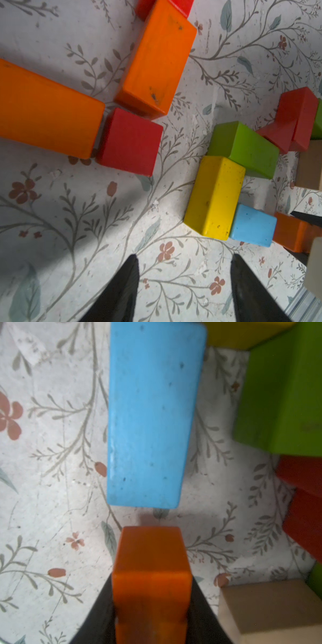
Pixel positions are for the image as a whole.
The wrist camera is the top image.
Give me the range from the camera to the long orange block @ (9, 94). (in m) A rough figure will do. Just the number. 0.08
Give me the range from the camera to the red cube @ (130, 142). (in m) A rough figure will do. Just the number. 0.10
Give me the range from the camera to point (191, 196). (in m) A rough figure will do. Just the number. 0.15
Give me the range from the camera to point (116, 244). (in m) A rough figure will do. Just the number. 0.13
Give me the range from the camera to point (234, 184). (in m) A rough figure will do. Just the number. 0.14
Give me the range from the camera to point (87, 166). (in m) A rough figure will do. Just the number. 0.12
